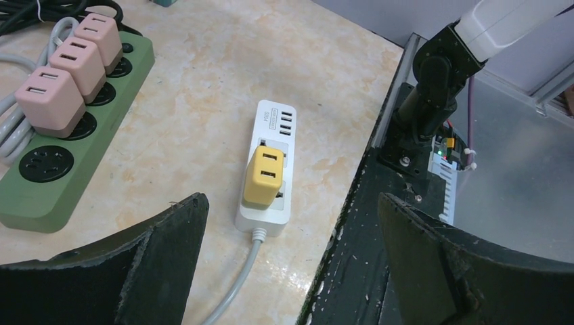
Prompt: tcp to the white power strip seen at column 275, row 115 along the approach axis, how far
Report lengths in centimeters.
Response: Estimated 18.4 cm.

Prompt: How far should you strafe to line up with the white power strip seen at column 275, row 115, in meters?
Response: Estimate: 0.019 m left.

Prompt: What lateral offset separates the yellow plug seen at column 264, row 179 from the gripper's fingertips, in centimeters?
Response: Roughly 2.2 cm left.

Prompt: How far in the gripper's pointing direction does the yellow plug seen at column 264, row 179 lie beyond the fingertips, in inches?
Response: 2.4 in or so.

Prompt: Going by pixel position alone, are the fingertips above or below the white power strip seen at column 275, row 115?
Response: In the image, the fingertips are below the white power strip seen at column 275, row 115.

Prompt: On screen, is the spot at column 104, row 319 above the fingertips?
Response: No.

